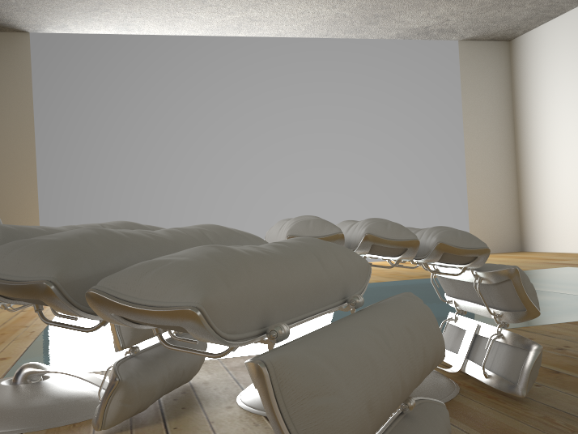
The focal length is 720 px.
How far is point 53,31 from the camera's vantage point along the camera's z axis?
23.2ft

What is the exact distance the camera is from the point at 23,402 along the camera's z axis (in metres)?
1.68

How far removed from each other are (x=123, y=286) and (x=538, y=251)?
7.77m

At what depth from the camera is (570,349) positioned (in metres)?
2.12

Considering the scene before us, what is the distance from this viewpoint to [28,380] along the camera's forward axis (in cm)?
182

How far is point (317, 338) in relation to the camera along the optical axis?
0.72 metres

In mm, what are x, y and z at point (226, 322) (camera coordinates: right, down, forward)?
(-59, 100, 683)

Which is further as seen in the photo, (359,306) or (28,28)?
(28,28)

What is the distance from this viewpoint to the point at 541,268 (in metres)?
5.42

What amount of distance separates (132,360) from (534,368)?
89 centimetres

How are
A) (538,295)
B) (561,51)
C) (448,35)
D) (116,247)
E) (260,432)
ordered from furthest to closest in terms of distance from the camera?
1. (448,35)
2. (561,51)
3. (538,295)
4. (260,432)
5. (116,247)

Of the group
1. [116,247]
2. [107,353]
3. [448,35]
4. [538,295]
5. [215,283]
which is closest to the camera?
[215,283]

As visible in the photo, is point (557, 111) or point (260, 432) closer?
point (260, 432)

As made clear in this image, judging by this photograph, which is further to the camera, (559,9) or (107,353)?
(559,9)

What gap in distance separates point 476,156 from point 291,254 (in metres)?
7.55

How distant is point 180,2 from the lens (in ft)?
20.9

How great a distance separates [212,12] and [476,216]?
3.69 metres

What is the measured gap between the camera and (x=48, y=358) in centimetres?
259

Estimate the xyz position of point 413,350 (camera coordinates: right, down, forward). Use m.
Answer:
(0.15, 0.16, 0.87)

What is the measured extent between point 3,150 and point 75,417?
5879 millimetres

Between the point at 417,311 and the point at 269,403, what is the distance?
1.36 ft

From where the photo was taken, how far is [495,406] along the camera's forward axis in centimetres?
153

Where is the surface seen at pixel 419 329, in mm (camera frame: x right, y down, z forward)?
(172, 148, 937)
